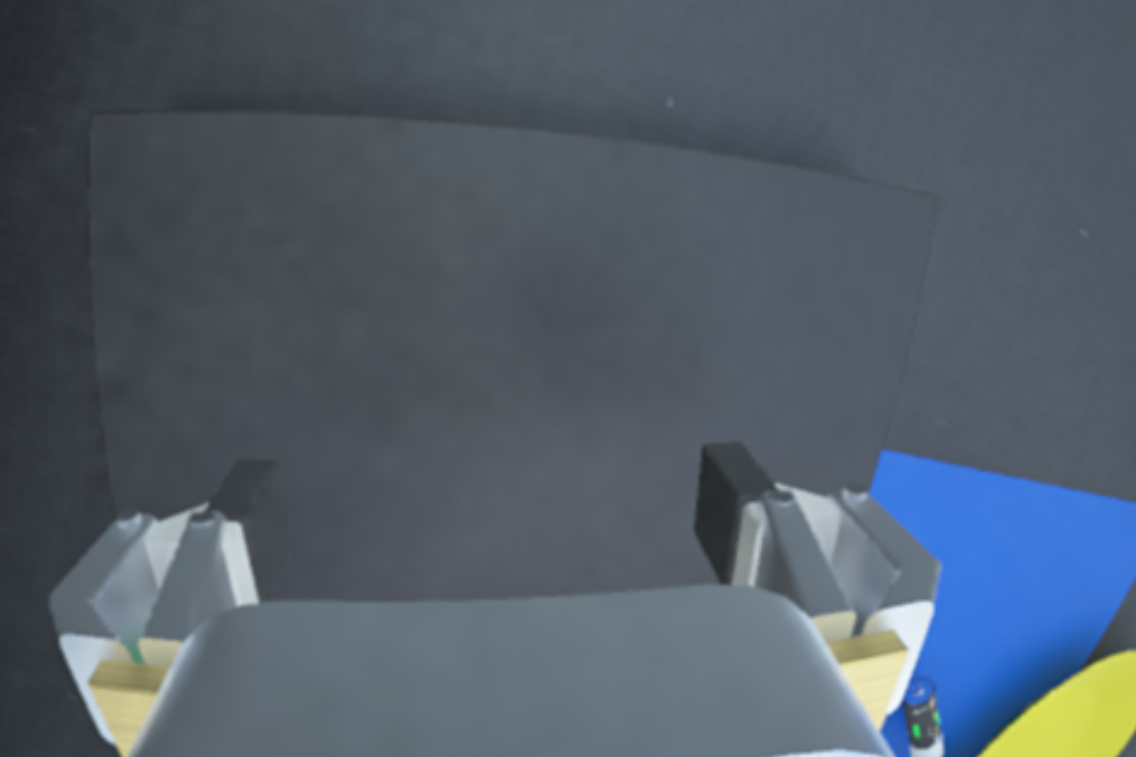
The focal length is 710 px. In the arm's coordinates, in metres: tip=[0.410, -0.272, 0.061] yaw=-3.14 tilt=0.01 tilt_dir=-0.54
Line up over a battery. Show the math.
Battery: at (922, 721)
Where the gripper would land: (489, 414)
Error right in the picture ~ 0.211 m
Error up in the picture ~ -0.193 m
Picture right, in the arm's axes = (cos(yaw), sin(yaw)) = (cos(-3.14), sin(-3.14)) = (-1.000, -0.002)
Picture up, in the arm's axes = (-sin(yaw), cos(yaw)) = (0.002, -1.000)
Move = error right * picture right + error up * picture up = 0.211 * (-1.000, -0.002) + (-0.193) * (0.002, -1.000) = (-0.211, 0.193) m
New position = tip + move = (0.410, -0.272) + (-0.211, 0.193) = (0.199, -0.079) m
Length of the move = sqrt((-0.211)**2 + 0.193**2) = 0.286 m
Lined up to begin with (within 0.02 m)? 0.286 >= 0.02, so no
